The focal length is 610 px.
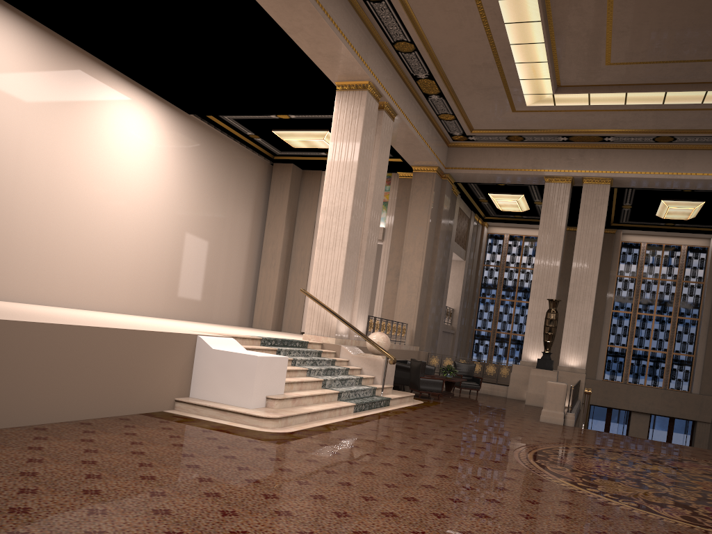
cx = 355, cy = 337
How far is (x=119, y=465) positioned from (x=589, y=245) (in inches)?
594

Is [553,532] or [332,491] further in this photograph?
[332,491]

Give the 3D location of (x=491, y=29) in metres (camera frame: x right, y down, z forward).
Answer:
(2.58, -5.85, 11.65)

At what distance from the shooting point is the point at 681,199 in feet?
60.3

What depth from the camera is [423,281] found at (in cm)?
1798

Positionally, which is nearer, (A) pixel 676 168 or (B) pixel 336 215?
(B) pixel 336 215

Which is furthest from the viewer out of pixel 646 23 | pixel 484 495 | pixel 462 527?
pixel 646 23

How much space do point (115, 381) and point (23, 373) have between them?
118 centimetres

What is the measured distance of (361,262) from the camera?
13.5 m

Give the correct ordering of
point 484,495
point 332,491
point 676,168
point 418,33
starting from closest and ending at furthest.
point 332,491 < point 484,495 < point 418,33 < point 676,168

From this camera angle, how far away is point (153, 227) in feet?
50.3

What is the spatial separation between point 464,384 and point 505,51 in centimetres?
815

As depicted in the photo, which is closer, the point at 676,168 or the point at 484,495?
the point at 484,495

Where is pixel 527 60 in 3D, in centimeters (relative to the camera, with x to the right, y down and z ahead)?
(354, -573, 1266)

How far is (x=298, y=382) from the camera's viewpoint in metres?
9.01

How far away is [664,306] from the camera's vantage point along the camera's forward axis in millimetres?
22740

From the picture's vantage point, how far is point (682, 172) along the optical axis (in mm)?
15950

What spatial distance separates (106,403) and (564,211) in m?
14.2

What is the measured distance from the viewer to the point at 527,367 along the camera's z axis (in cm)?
1706

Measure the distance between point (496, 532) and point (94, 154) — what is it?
12456mm

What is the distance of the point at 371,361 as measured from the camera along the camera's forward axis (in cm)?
1217

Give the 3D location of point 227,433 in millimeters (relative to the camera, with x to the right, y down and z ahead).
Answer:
(-1388, 1035, 6592)

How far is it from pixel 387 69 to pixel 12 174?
7.78 m
